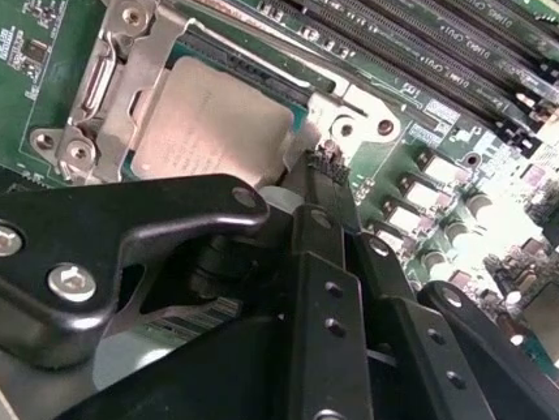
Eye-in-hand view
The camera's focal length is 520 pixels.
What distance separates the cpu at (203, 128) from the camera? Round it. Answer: 16cm.
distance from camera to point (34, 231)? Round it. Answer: 8cm.
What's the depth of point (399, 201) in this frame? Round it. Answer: 17cm.
